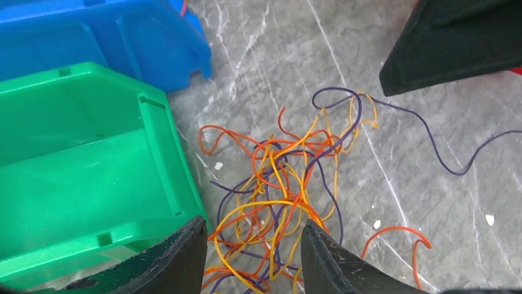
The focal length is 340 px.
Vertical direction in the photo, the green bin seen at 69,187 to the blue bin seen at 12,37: up.
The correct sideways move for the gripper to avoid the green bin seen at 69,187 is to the right.
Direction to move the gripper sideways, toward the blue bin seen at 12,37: left.
